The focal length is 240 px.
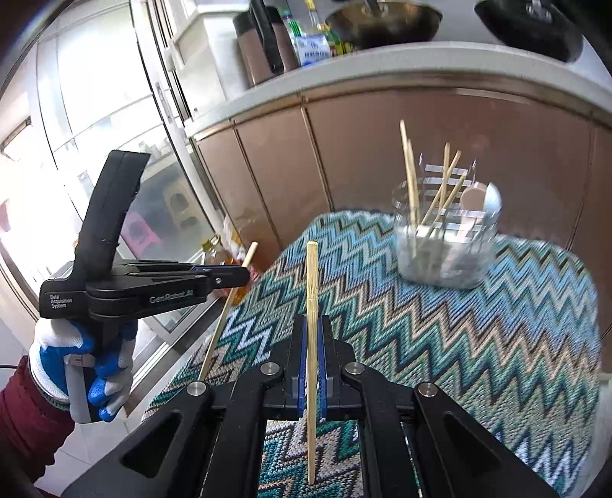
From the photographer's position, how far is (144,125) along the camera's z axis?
672mm

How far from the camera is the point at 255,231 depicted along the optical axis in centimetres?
87.6

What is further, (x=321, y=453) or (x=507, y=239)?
(x=507, y=239)

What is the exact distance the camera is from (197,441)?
51 millimetres

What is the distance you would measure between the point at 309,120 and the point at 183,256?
2.895 ft

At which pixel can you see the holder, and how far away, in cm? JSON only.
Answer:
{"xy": [448, 246], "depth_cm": 25.5}

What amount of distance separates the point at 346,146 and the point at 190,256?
3.022 ft

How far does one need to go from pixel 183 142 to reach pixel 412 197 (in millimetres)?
970

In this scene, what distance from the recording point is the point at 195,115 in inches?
24.36

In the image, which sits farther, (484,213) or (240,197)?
(240,197)

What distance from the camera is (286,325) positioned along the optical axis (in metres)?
0.336

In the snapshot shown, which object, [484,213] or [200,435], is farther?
[484,213]

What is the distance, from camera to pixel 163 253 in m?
0.933

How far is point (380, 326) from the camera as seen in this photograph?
0.957 ft

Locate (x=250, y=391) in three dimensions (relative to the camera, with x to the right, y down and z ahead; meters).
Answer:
(-0.021, 0.044, 0.069)

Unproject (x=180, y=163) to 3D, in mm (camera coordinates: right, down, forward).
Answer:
(-570, -424, 850)

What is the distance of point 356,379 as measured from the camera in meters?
0.077

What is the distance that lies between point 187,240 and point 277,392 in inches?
43.84
